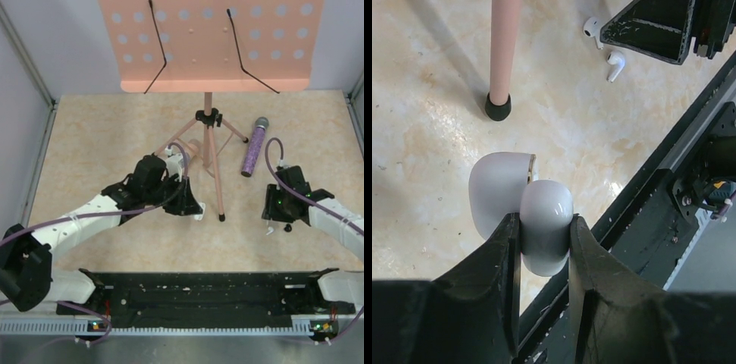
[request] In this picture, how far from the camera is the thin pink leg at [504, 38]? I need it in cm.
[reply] about 16.8 centimetres
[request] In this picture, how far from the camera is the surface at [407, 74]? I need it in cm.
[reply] about 22.1 centimetres
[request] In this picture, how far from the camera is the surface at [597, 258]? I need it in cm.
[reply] about 9.7 centimetres
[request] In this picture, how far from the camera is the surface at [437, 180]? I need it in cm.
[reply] about 24.1 centimetres
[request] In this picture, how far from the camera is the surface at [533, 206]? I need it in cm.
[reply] about 12.8 centimetres
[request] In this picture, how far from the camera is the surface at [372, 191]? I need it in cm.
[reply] about 21.4 centimetres
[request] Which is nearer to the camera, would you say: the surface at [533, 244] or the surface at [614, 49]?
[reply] the surface at [533, 244]
